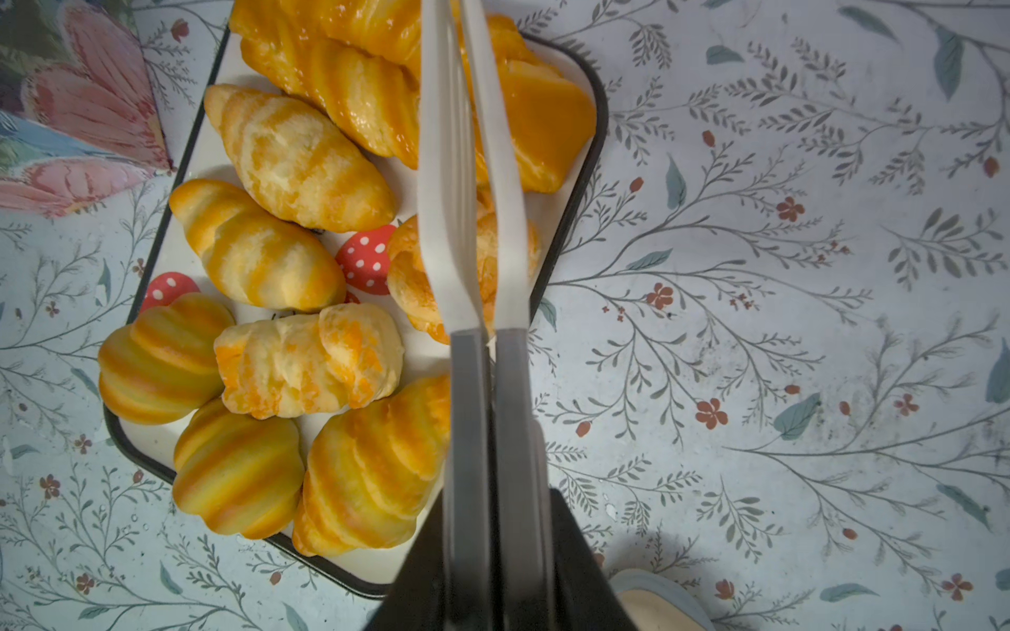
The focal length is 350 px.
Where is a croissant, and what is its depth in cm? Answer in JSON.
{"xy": [306, 174], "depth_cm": 21.0}
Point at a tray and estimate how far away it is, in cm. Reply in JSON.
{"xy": [363, 570], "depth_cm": 24.2}
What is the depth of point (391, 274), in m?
0.195
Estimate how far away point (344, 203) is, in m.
0.216
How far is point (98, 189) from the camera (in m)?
0.258
